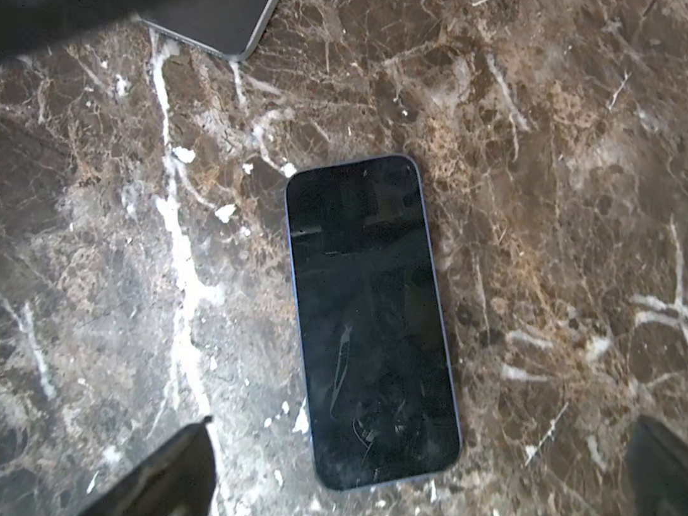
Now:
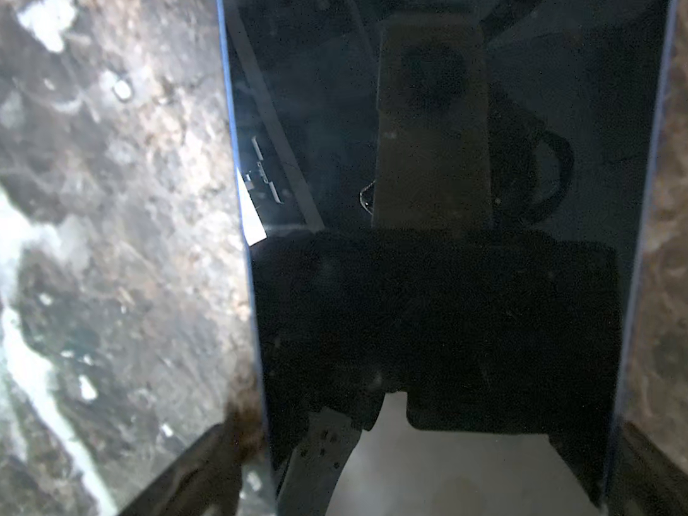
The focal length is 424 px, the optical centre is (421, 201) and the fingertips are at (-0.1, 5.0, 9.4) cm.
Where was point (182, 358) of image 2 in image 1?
[258, 342]
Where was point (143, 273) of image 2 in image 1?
[246, 303]
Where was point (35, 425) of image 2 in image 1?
[185, 388]
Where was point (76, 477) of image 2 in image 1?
[199, 417]
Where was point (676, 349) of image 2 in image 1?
[465, 311]
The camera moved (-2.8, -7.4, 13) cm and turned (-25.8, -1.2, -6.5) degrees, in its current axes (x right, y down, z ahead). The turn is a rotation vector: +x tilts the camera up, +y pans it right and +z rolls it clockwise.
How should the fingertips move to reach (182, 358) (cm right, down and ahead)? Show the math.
Same point in image 1: (258, 342)
Lens distortion: small
Without the rotation = (258, 342) rotated by (25.8, 1.2, 6.5) degrees = (270, 128)
Parallax in y = 128 - 358 = -230 px
Pixels from centre = 128 - 201 = -73 px
Depth = (focal length * move down - pixels from centre * move ahead) / parallax = (424 * (-7.4) - (-73) * 13) / (-230) = (-3137.6 - (-949)) / (-230) = -2188.6 / (-230) = 9.5 cm
Right of the camera: about -5.4 cm
Down from the camera: about 3.3 cm
Offset = (right, down, depth) - fingertips = (-5.4, 3.3, 9.5) - (-0.1, 5.0, 9.4) = (-5.3, -1.7, 0.1) cm
Between the fingers? no
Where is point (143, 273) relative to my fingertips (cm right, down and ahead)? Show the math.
Same point in image 1: (246, 303)
Lens distortion: small
Without the rotation = (246, 303) rotated by (25.8, 1.2, 6.5) degrees = (256, 89)
Parallax in y = 89 - 273 = -184 px
Pixels from centre = 89 - 201 = -112 px
Depth = (focal length * move down - pixels from centre * move ahead) / parallax = (424 * (-7.4) - (-112) * 13) / (-184) = (-3137.6 - (-1456)) / (-184) = -1681.6 / (-184) = 9.1 cm
Right of the camera = (x - centre x) * depth / focal length = (143 - 421) * 9.1 / 424 = -6.0 cm
Down from the camera = (y - centre y) * depth / focal length = (273 - 201) * 9.1 / 424 = 1.5 cm
Offset = (right, down, depth) - fingertips = (-6.0, 1.5, 9.1) - (-0.1, 5.0, 9.4) = (-5.9, -3.5, -0.3) cm
Between the fingers? no
